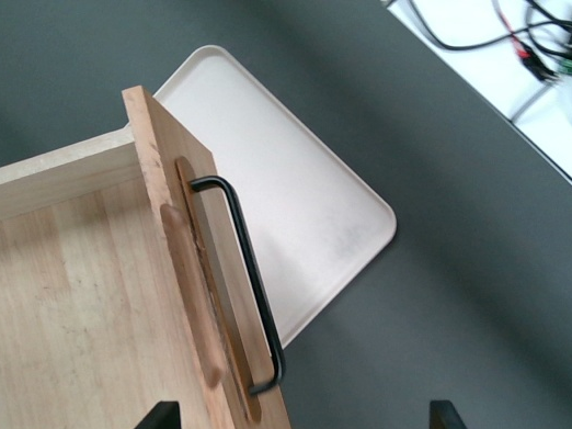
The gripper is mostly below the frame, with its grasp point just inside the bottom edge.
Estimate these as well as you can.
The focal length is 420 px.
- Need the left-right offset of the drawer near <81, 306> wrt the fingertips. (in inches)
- left by 8.5 inches
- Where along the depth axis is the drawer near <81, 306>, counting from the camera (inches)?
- 15.0 inches
